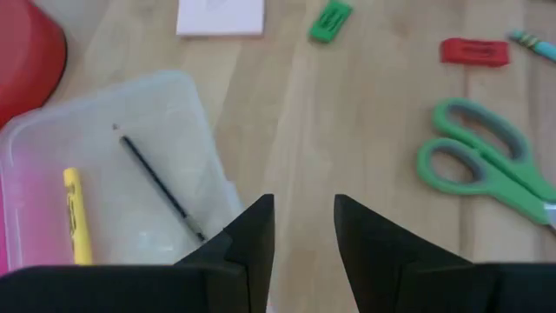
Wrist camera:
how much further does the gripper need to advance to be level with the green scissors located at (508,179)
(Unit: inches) 3.0 inches from the fingertips.
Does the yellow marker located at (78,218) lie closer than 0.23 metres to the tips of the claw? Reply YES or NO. YES
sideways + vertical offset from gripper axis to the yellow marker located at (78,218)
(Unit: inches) The sideways and vertical offset from the gripper's axis to the yellow marker located at (78,218) is 5.9 inches to the left and 1.9 inches down.
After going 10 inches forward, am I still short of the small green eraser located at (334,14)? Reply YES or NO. NO
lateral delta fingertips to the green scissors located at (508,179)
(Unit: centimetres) Roughly 14.4 centimetres to the right.
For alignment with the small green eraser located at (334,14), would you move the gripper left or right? Easy: right.
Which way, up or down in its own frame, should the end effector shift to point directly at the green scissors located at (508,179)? In the tool frame, pointing straight at the green scissors located at (508,179) requires the gripper to move down.
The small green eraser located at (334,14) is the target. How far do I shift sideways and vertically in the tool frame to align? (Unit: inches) Move the gripper 1.5 inches to the right and 3.6 inches up.
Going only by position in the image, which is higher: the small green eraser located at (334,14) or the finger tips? In the image, the small green eraser located at (334,14) appears higher than the finger tips.
